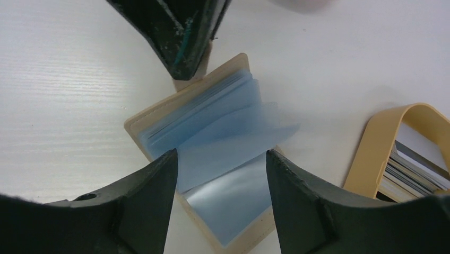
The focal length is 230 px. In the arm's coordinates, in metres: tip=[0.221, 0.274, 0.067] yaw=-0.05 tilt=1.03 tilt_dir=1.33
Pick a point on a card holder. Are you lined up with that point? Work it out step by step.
Card holder: pixel (213, 121)
Spot straight below the gripper: (201, 153)
Gap right in the image ≈ -0.002 m
Gap up in the image ≈ 0.023 m
Image right, in the arm's axes = (cos(yaw), sin(yaw)) = (cos(-0.05), sin(-0.05)) = (0.999, -0.050)
Image up, in the arm's axes = (-sin(yaw), cos(yaw)) = (0.050, 0.999)
Move = gap right × image right + gap up × image up = -0.002 × (0.999, -0.050) + 0.023 × (0.050, 0.999) = (-0.001, 0.023) m
Goal = tip + move = (0.221, 0.274) + (-0.001, 0.023) = (0.220, 0.297) m
Length of the move = √((-0.001)² + 0.023²) = 0.023 m
Lined up (within 0.02 m)? 0.023 ≥ 0.02, so no
